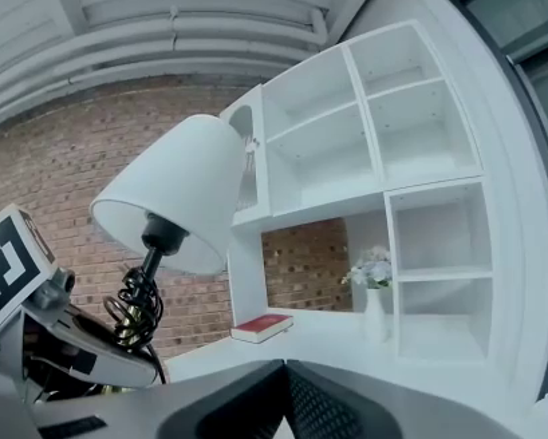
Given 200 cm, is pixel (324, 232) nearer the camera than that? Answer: yes
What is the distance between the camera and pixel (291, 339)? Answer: around 71.3 cm
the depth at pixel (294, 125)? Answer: around 103.5 cm
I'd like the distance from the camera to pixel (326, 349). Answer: around 58.0 cm
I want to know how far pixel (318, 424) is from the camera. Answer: around 5.5 cm
